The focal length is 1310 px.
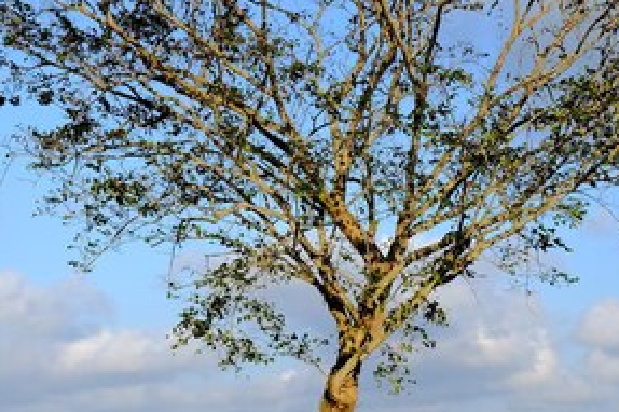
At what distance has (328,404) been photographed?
2946cm

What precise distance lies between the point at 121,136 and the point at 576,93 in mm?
10353

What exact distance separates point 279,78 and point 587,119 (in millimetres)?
7027

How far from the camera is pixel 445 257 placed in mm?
29541

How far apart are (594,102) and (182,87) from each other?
367 inches

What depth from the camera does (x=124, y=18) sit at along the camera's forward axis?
99.6 feet

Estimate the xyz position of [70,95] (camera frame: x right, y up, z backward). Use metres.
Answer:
(-5.58, 2.58, -30.98)

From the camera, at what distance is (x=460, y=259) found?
29.4 m

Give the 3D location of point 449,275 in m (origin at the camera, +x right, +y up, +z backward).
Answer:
(3.19, -1.57, -29.60)

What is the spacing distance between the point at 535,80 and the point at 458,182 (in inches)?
127

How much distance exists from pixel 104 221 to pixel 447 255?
777 cm

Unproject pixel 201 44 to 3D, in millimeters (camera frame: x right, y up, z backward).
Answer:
(-2437, 3674, -29851)

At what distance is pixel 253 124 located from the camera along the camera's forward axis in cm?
2965

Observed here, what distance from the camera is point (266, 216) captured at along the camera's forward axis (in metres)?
29.2

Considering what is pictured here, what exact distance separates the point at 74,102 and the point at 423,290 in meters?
9.30

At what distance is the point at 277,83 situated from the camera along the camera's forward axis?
29.6m

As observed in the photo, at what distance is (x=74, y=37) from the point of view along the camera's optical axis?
100 feet

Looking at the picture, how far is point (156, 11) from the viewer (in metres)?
29.9
